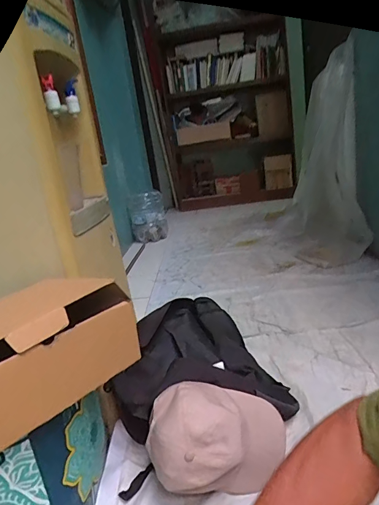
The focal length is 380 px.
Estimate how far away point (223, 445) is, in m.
0.611
